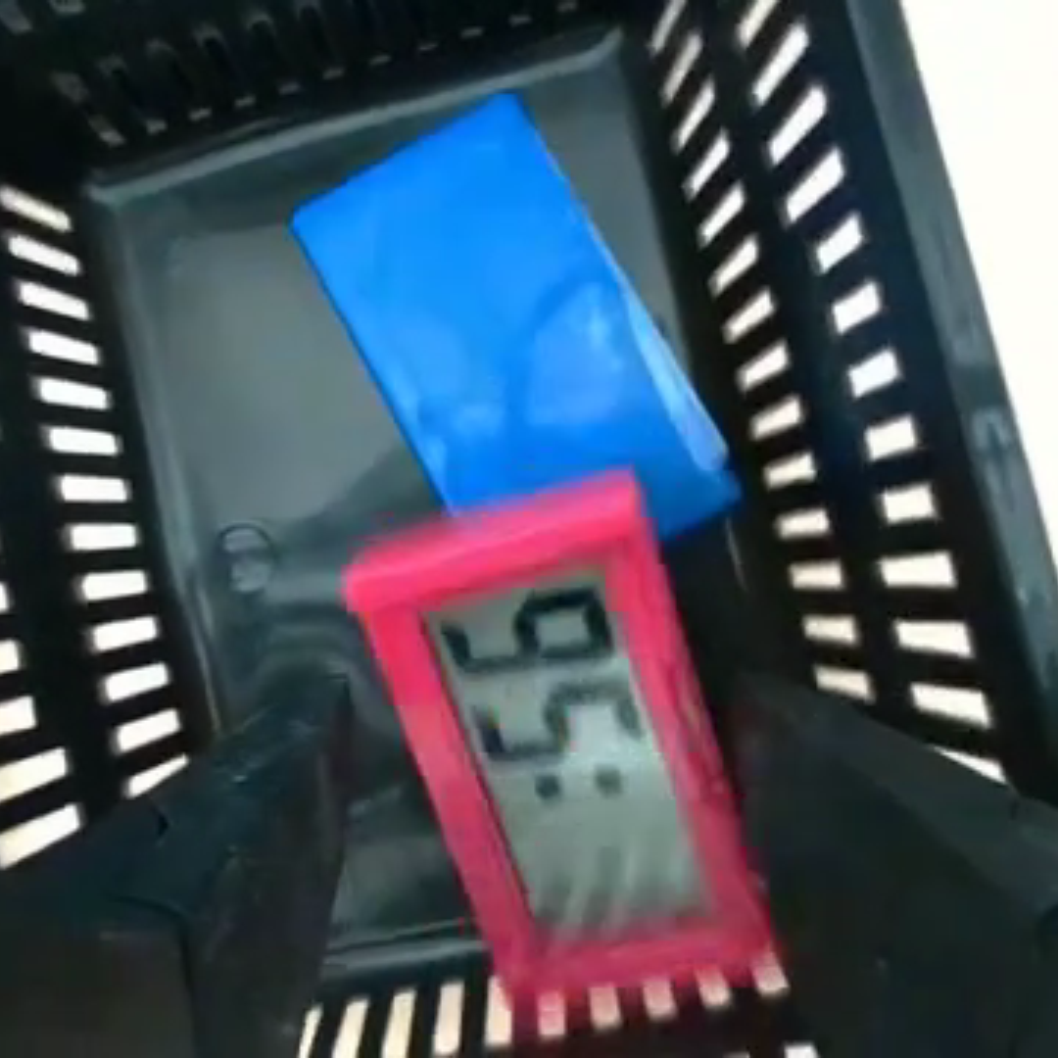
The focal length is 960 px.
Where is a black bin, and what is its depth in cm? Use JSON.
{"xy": [83, 468], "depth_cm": 13.2}
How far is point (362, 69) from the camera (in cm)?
13.7
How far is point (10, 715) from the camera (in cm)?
11.0
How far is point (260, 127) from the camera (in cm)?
14.3
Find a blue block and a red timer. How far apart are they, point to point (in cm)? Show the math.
Blue block: at (515, 351), depth ≈ 11.4 cm
Red timer: at (509, 601), depth ≈ 10.3 cm
Difference across the image ≈ 2.9 cm
Depth difference = 11.4 − 10.3 = 1.1 cm
Straight-line distance = √(difference across the image² + depth difference²) = √(2.9² + 1.1²) = 3.1 cm
